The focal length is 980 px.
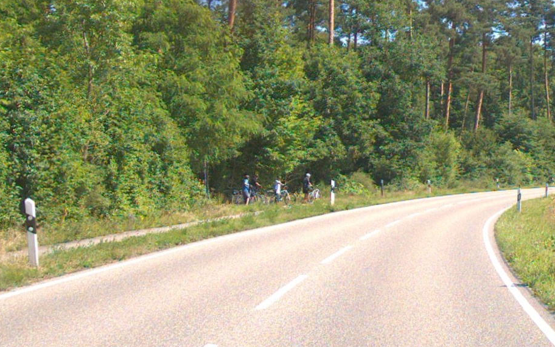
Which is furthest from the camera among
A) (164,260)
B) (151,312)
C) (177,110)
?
(177,110)

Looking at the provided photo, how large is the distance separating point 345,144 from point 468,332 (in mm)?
59826

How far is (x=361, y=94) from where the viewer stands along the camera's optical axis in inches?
2681

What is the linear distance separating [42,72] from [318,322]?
1652cm

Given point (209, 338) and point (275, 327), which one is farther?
point (275, 327)

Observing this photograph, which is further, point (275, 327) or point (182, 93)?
point (182, 93)

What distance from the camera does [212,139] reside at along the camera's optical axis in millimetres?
46008

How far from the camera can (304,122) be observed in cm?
6034

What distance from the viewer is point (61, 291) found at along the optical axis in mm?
12607

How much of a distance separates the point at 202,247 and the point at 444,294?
26.0 ft

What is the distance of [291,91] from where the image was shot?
5791cm

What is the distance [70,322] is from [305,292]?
3.47 metres

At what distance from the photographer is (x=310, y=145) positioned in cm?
6728

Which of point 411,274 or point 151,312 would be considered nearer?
point 151,312

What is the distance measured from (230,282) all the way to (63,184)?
43.7 ft

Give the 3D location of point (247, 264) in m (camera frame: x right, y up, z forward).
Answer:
(-0.48, -1.41, 16.17)

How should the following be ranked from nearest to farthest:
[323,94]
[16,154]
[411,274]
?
[411,274] → [16,154] → [323,94]

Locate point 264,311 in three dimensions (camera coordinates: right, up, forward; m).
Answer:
(-0.14, -1.44, 10.88)

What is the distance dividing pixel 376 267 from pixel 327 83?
5306 centimetres

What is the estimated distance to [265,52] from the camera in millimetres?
56554

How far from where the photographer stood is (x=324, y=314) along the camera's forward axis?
35.0ft

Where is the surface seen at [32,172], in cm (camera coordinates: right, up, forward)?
(-573, 2, 2400)

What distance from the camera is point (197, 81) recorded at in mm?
41232
